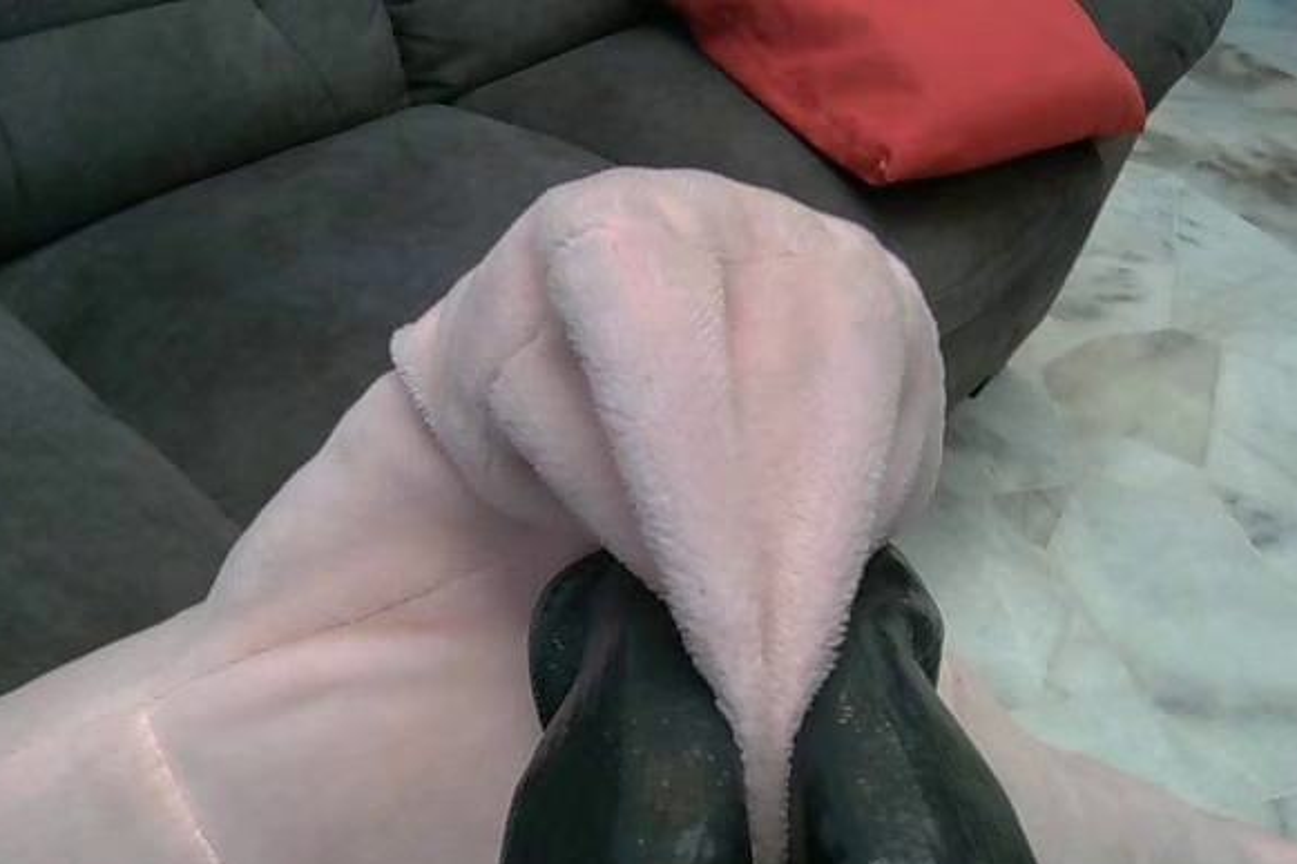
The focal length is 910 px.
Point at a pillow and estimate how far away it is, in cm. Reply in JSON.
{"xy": [909, 90], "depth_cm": 78.3}
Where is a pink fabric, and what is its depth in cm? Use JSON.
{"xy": [219, 838], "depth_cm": 10.6}
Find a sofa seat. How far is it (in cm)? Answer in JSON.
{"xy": [224, 311], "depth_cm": 60.0}
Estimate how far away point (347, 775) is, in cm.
10.9
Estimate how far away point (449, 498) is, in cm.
11.3
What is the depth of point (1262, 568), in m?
1.156
